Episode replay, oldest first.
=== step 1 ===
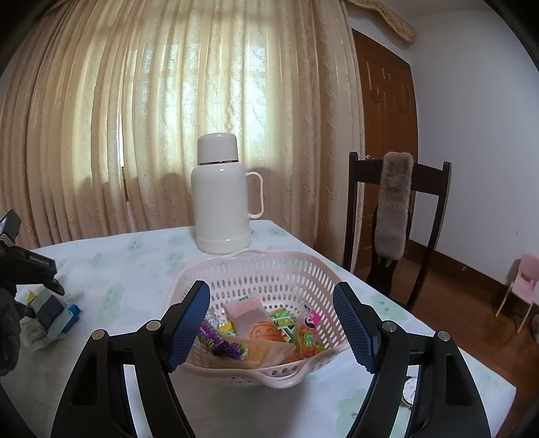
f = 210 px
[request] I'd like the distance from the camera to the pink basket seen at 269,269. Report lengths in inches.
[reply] 10.1 in
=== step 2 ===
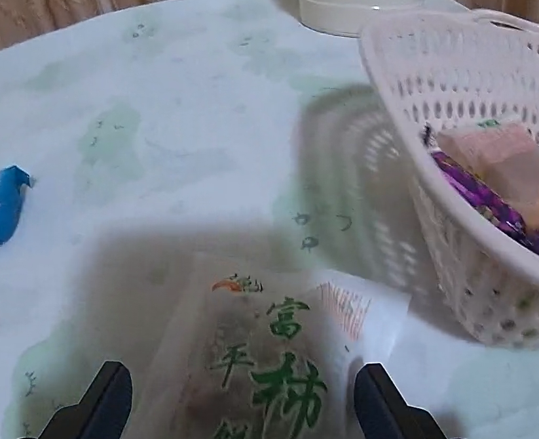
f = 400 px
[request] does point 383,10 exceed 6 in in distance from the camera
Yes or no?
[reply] yes
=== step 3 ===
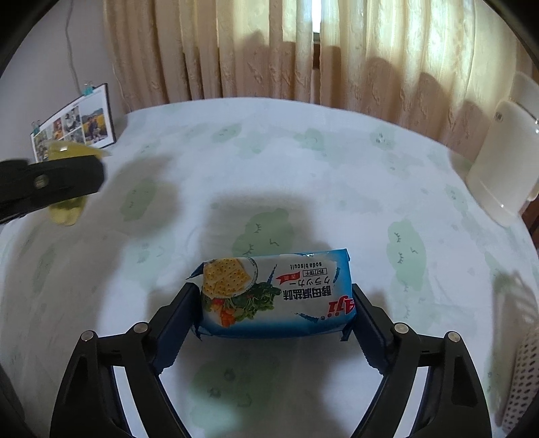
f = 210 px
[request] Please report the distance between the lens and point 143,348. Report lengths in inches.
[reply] 2.2 in
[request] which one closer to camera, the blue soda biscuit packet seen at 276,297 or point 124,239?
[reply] the blue soda biscuit packet seen at 276,297
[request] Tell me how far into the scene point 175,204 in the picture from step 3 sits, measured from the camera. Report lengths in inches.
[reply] 7.3 in
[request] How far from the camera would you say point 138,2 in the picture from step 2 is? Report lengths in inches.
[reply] 31.8 in
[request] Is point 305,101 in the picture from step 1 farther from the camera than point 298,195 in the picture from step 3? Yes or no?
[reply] yes
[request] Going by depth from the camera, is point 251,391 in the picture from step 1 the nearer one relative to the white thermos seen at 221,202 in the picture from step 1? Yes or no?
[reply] yes
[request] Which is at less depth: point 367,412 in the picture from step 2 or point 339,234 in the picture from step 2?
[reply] point 367,412 in the picture from step 2
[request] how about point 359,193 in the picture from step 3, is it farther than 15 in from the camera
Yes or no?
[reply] no
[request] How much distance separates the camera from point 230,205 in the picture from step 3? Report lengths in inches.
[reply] 7.2 in
